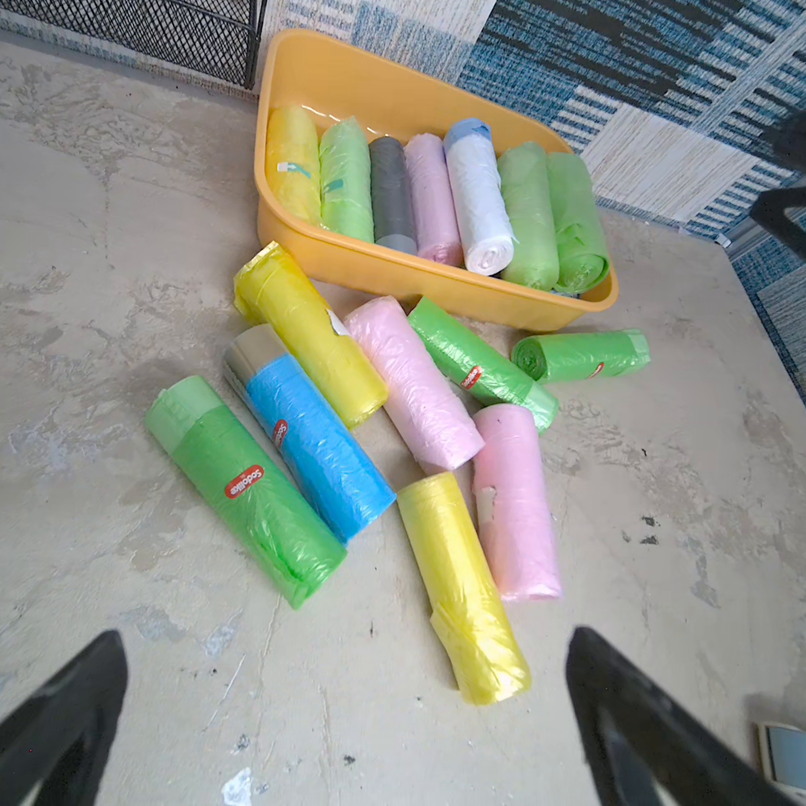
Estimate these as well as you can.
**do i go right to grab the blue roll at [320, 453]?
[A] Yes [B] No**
B

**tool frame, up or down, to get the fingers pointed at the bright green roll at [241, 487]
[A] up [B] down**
B

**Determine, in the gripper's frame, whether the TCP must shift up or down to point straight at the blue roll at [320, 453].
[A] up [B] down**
B

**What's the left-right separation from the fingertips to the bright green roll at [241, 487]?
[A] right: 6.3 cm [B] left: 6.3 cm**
B

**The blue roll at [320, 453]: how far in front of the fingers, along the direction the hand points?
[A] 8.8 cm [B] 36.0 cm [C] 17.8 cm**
C

